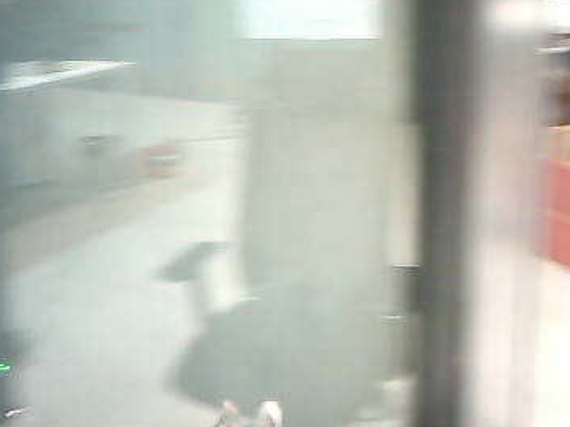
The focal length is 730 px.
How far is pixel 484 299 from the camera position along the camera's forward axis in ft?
3.030

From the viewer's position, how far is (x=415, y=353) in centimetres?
96.0

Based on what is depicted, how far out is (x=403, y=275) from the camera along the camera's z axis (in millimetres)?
924

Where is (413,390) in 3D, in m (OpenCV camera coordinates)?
(0.169, 0.232, 0.977)

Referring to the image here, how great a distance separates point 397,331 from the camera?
36.96 inches

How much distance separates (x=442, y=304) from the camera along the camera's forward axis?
2.995 ft

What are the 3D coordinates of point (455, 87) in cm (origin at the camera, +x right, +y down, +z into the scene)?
(19.3, -14.2, 80.8)

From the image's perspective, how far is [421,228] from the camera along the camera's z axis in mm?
899

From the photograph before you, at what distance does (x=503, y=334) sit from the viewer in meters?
1.000

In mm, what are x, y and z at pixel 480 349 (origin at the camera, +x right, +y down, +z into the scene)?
(252, 174, 947)

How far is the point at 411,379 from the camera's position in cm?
97.1

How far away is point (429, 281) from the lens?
3.004ft
